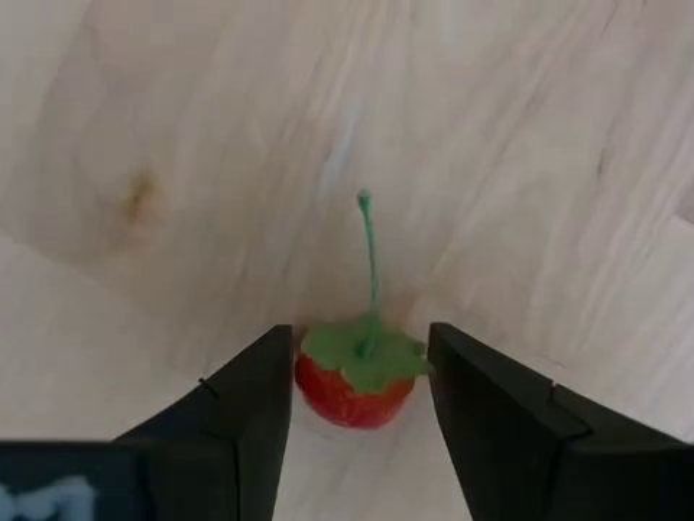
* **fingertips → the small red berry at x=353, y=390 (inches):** 0.4
